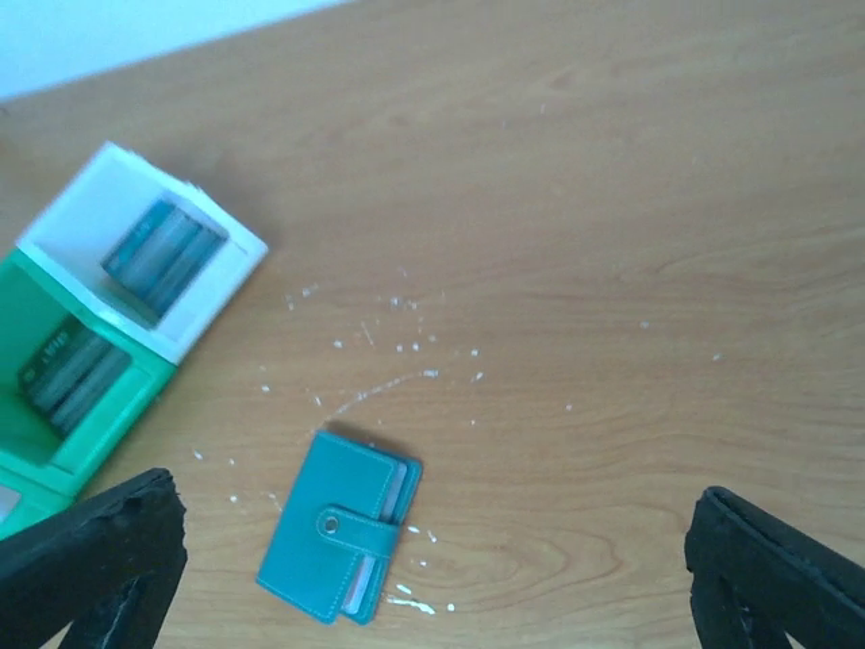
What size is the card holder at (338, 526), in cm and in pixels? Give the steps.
Real size: about 10.7 cm
Edge pixels: (309, 614), (366, 447)
Size in pixels = sqrt((366 - 309)^2 + (614 - 447)^2) = 176 px
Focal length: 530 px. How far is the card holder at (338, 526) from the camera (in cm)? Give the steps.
Depth = focal length * real size / size in pixels = 530 * 10.7 / 176 = 32.2 cm
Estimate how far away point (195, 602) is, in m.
0.367
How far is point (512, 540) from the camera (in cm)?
32.6
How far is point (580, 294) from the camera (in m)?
0.377
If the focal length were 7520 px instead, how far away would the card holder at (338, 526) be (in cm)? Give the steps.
Depth = focal length * real size / size in pixels = 7520 * 10.7 / 176 = 457.2 cm
